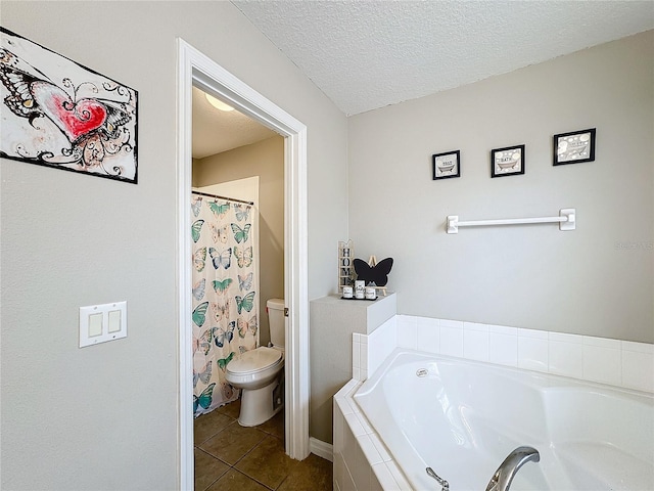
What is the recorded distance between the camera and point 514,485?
1.28 m

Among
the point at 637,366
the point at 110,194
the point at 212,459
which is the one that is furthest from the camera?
the point at 212,459

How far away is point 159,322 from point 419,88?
203cm

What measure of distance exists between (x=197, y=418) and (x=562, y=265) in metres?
2.75

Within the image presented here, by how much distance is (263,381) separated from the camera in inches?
78.9

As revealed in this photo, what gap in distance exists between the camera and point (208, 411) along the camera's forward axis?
224cm

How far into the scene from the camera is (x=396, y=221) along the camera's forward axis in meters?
2.04

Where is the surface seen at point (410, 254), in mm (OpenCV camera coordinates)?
(611, 64, 1992)

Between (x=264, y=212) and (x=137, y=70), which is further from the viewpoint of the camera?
(x=264, y=212)

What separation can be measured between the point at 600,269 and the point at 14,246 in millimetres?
2387

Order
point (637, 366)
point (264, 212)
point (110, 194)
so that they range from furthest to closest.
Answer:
point (264, 212)
point (637, 366)
point (110, 194)

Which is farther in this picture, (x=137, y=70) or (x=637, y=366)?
(x=637, y=366)

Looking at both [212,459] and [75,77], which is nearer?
[75,77]

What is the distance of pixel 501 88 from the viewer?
1.72 m

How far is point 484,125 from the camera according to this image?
177cm

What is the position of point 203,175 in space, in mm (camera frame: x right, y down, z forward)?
(-1437, -817, 3168)

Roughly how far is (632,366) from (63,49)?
265cm

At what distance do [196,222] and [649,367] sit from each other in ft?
9.55

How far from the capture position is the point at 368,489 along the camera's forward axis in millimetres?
984

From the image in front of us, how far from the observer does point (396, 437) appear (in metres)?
1.11

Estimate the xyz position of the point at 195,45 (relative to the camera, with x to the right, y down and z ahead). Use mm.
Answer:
(-515, -783, 1064)

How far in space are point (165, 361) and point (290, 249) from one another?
895mm

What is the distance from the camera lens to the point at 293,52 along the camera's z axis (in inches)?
60.1
